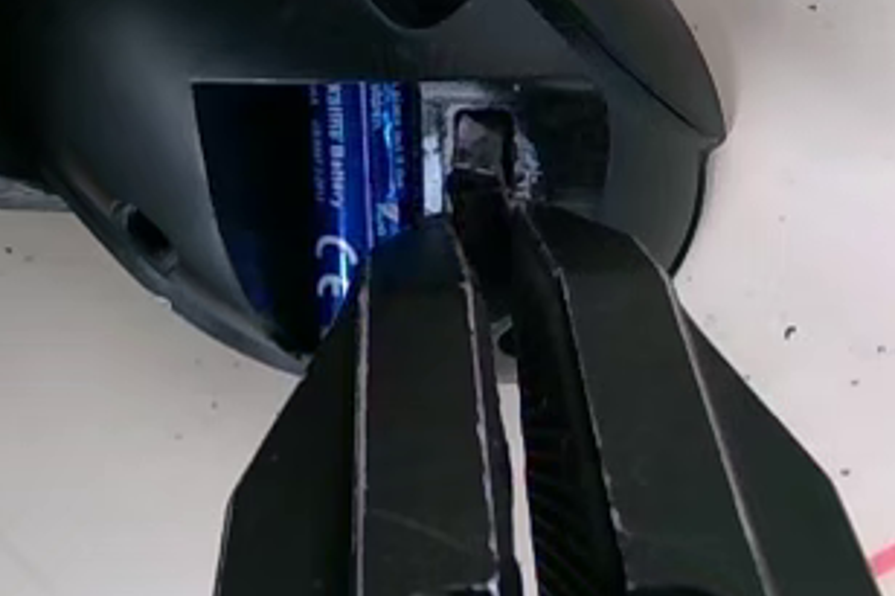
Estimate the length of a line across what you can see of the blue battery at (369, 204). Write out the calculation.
Real size ~ 1.0 cm
Edges: (314, 206), (413, 204)
Size in the image = sqrt((413 - 314)**2 + (206 - 204)**2) = 99 px
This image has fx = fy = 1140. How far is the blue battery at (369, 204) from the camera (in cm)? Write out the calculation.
Distance = focal length * real size / size in the image = 1140 * 1.0 / 99 = 11.5 cm
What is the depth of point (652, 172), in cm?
11.2
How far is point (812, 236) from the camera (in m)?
0.122
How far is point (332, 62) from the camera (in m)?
0.101
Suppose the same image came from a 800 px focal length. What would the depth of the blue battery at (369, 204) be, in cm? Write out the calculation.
Distance = focal length * real size / size in the image = 800 * 1.0 / 99 = 8.1 cm
